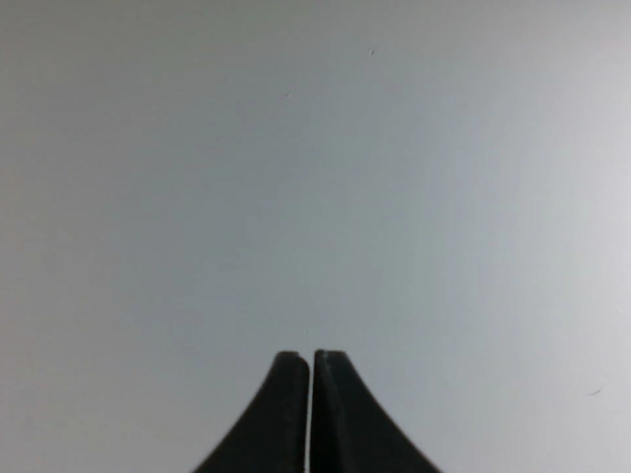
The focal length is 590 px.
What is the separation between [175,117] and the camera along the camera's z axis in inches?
13.15

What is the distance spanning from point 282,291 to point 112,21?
7.27 inches

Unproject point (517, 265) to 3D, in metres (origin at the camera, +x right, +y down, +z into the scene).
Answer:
(0.112, 0.016, 0.332)

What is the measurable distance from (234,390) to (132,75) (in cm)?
18.5

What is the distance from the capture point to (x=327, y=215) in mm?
329

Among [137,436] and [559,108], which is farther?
[559,108]

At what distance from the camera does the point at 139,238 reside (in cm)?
32.0

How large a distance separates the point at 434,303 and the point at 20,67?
0.874ft

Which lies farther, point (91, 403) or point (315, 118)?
point (315, 118)

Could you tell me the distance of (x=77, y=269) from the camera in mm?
315

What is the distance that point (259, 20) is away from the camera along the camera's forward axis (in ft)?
1.144

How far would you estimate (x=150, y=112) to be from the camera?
1.095ft

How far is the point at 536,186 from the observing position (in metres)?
0.341

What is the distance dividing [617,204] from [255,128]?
21.0cm

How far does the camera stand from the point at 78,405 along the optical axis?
0.990ft

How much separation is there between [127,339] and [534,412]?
219mm

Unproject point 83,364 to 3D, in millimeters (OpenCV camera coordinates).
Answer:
(-120, 66, 306)

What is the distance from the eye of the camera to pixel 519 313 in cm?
32.7

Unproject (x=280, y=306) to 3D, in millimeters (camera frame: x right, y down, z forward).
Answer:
(-19, 38, 318)

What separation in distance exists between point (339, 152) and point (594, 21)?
0.175 meters

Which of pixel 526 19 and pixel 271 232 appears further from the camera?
pixel 526 19
